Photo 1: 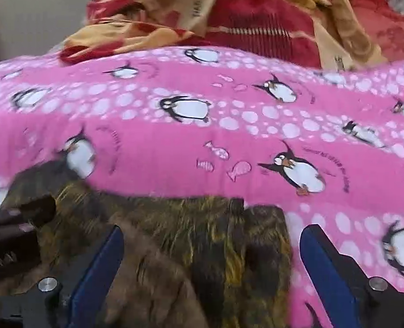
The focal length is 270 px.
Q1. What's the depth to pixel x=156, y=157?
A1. 216 mm from the camera.

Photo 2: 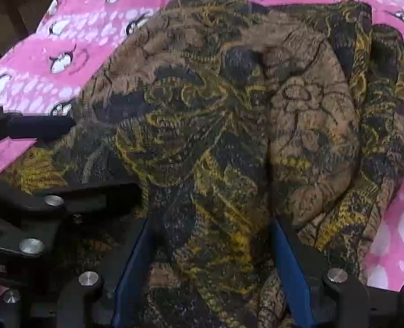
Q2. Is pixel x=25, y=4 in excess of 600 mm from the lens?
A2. Yep

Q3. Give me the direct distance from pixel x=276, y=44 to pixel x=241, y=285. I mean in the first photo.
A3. About 544 mm apart.

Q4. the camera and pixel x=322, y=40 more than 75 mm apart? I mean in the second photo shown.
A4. Yep

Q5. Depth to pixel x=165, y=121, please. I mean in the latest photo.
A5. Somewhere near 140 mm.

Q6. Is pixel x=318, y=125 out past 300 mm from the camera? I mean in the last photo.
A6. Nope

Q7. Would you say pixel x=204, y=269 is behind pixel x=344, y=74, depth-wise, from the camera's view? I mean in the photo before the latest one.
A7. Nope

